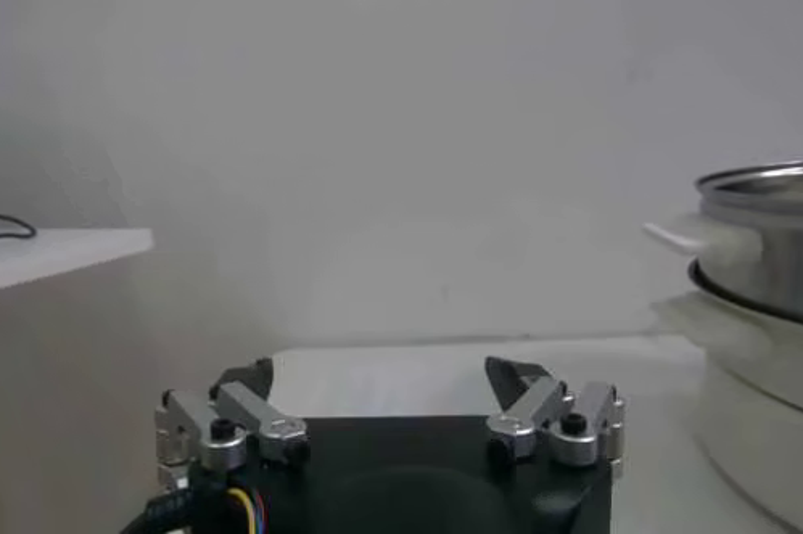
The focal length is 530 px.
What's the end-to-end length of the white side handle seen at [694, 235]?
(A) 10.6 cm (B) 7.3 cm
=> B
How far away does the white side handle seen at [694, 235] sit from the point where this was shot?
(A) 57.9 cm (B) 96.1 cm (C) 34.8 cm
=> C
